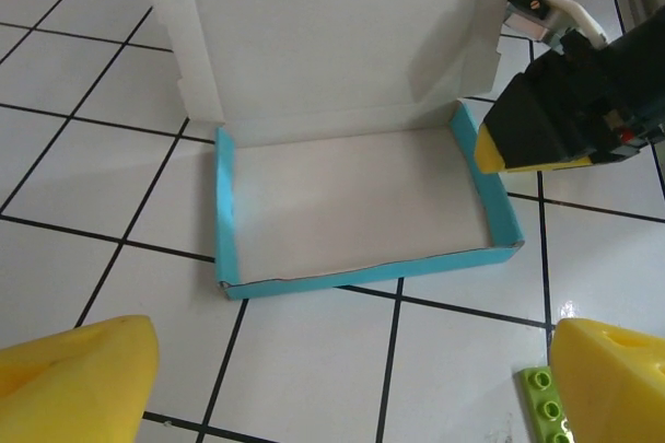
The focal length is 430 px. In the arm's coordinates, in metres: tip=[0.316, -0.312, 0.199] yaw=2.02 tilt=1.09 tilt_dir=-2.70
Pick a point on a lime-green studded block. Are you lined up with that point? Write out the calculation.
Lime-green studded block: pixel (540, 394)
Going straight down, the gripper lands at: (345, 436)
Gap right in the image ≈ 0.116 m
Gap up in the image ≈ 0.021 m
Image right, in the arm's axes = (cos(yaw), sin(yaw)) = (cos(2.02), sin(2.02)) = (-0.434, 0.901)
Image up, in the arm's axes = (-sin(yaw), cos(yaw)) = (-0.901, -0.434)
Move = gap right · image right + gap up · image up = 0.116 · (-0.434, 0.901) + 0.021 · (-0.901, -0.434) = (-0.069, 0.095) m
Target = tip + move = (0.316, -0.312) + (-0.069, 0.095) = (0.247, -0.217) m
Distance to move = √((-0.069)² + 0.095²) = 0.117 m
Lined up (within 0.02 m)? 0.117 ≥ 0.02, so no
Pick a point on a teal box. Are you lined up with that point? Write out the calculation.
Teal box: pixel (268, 257)
Going straight down, the gripper lands at: (345, 436)
Gap right in the image ≈ -0.056 m
Gap up in the image ≈ 0.109 m
Image right, in the arm's axes = (cos(yaw), sin(yaw)) = (cos(2.02), sin(2.02)) = (-0.434, 0.901)
Image up, in the arm's axes = (-sin(yaw), cos(yaw)) = (-0.901, -0.434)
Move = gap right · image right + gap up · image up = -0.056 · (-0.434, 0.901) + 0.109 · (-0.901, -0.434) = (-0.074, -0.098) m
Target = tip + move = (0.316, -0.312) + (-0.074, -0.098) = (0.242, -0.410) m
Distance to move = √((-0.074)² + (-0.098)²) = 0.123 m
Lined up (within 0.02 m)? 0.123 ≥ 0.02, so no
